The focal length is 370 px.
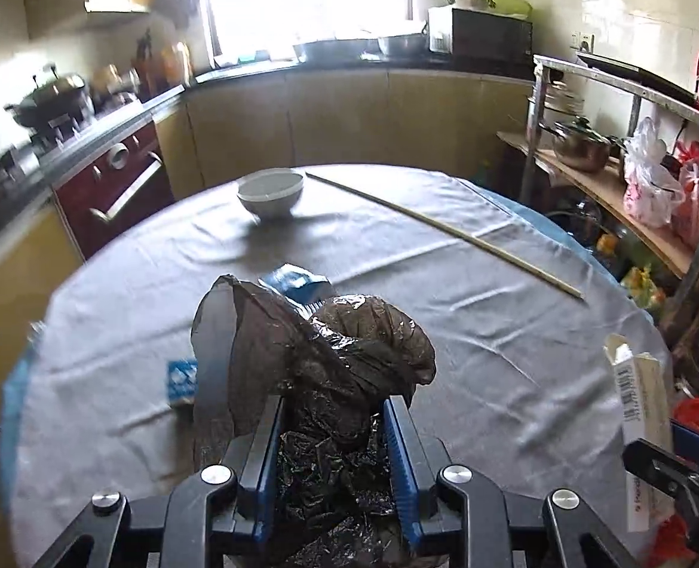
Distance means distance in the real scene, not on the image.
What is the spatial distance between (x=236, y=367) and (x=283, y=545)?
6.0 centimetres

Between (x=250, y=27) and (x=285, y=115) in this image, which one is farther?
(x=250, y=27)

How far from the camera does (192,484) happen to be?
0.068 meters

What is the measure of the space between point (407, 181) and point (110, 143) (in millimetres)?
750

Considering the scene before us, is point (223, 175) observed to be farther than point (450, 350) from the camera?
Yes

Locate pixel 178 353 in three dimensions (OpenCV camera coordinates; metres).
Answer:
(-0.189, 0.075, 0.372)

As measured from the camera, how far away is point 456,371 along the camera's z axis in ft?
1.123

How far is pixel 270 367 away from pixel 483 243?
0.458 meters

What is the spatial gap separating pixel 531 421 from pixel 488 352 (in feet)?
0.297

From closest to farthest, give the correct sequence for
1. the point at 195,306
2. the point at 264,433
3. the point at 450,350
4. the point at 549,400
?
the point at 264,433
the point at 549,400
the point at 450,350
the point at 195,306

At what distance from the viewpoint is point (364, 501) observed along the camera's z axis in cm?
9.9

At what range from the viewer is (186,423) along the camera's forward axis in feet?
0.992

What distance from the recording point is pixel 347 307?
149mm

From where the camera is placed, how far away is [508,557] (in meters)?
0.048

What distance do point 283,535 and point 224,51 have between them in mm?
2248

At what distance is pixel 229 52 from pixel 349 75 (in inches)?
35.28

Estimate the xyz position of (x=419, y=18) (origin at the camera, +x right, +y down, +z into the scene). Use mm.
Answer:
(407, -1501, 1641)

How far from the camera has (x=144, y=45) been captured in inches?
55.46

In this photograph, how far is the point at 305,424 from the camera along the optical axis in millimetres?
111

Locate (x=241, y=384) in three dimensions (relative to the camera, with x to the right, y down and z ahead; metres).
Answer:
(-0.035, 0.033, 0.113)

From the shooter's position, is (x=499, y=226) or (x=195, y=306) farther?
(x=499, y=226)

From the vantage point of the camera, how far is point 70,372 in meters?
0.345

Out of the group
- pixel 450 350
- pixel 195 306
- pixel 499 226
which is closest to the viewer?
pixel 450 350
